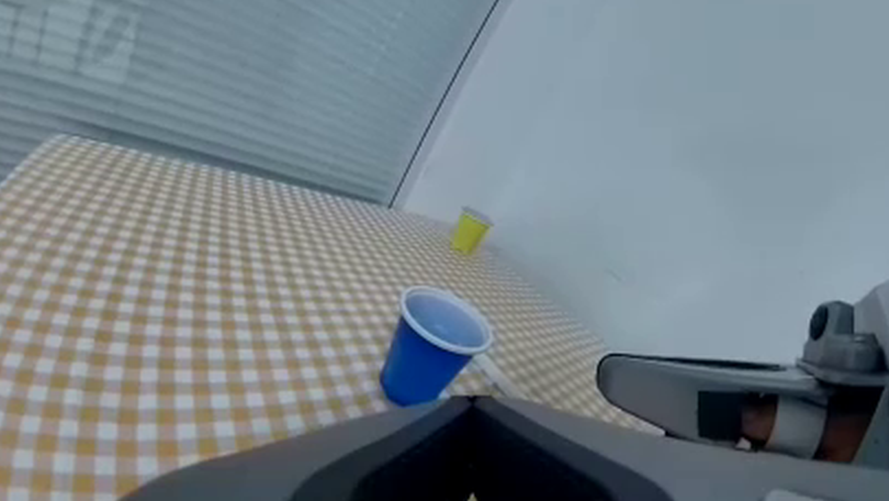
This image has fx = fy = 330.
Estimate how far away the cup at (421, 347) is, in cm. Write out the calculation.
Actual size ~ 5.6 cm
Opposite edges: (391, 340), (470, 361)
Apparent size = sqrt((470 - 391)**2 + (361 - 340)**2) = 82 px
Depth = focal length * actual size / apparent size = 330 * 5.6 / 82 = 22.5 cm
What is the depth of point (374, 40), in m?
0.513
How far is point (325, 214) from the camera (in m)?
0.493
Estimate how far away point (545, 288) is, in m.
0.756
